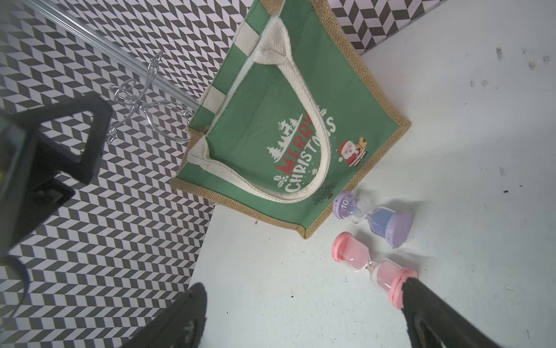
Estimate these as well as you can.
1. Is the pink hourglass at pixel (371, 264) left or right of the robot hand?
right
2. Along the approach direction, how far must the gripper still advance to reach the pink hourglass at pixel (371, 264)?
12.5 cm
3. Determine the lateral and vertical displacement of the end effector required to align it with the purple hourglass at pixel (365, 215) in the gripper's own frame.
right 10.8 cm and down 8.4 cm
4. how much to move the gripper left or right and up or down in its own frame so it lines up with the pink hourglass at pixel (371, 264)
right 10.4 cm and down 12.1 cm
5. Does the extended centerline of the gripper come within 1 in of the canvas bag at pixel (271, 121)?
no
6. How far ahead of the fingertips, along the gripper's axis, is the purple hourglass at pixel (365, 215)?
17.7 cm
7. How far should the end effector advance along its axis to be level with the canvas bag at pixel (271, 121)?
15.9 cm
